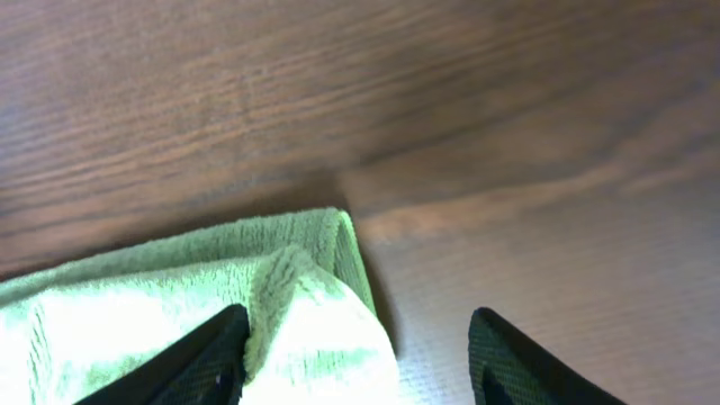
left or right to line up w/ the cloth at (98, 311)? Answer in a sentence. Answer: Aligning the TCP with the cloth at (98, 311) requires a shift to the left.
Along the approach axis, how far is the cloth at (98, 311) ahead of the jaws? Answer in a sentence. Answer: In the gripper's forward direction, the gap from the tips to the cloth at (98, 311) measures 7.2 centimetres.
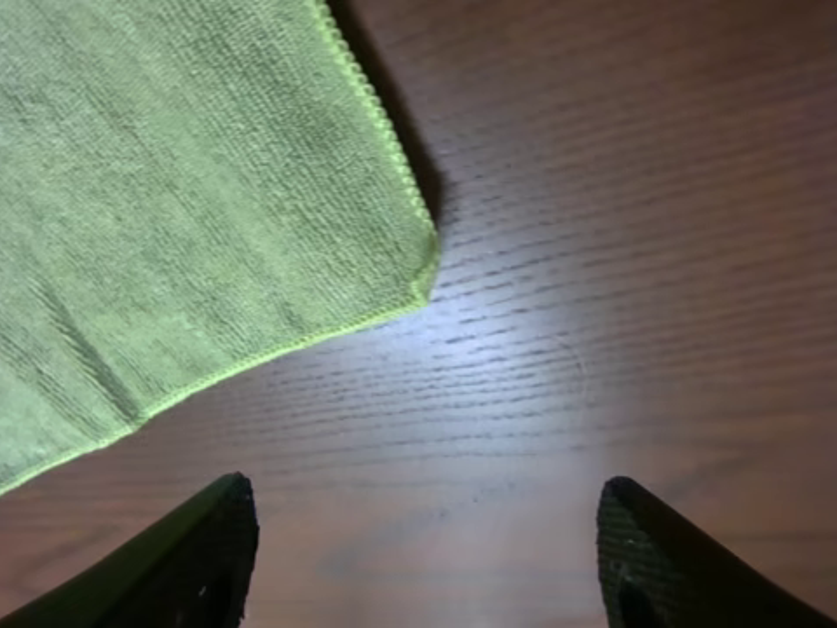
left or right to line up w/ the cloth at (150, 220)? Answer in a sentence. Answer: Aligning the TCP with the cloth requires a shift to the left.
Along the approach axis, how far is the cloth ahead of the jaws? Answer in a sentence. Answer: In the gripper's forward direction, the gap from the tips to the cloth measures 9.7 centimetres.
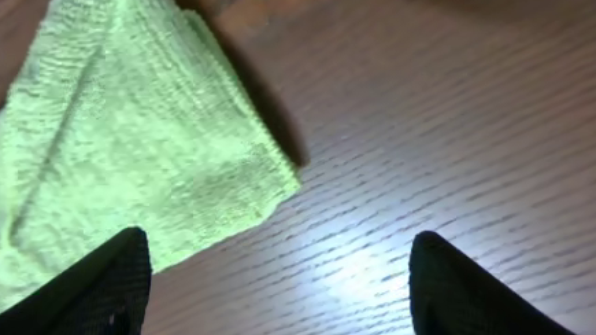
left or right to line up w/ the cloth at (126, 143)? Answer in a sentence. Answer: Aligning the TCP with the cloth at (126, 143) requires a shift to the left.
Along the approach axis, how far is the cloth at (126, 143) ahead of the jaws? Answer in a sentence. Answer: In the gripper's forward direction, the gap from the tips to the cloth at (126, 143) measures 9.0 centimetres.
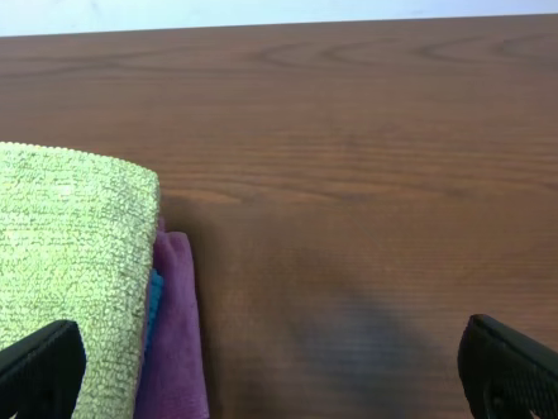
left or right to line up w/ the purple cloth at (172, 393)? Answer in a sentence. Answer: Aligning the TCP with the purple cloth requires a shift to the left.
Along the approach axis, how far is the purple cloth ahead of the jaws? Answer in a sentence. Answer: In the gripper's forward direction, the gap from the tips to the purple cloth measures 6.6 centimetres.
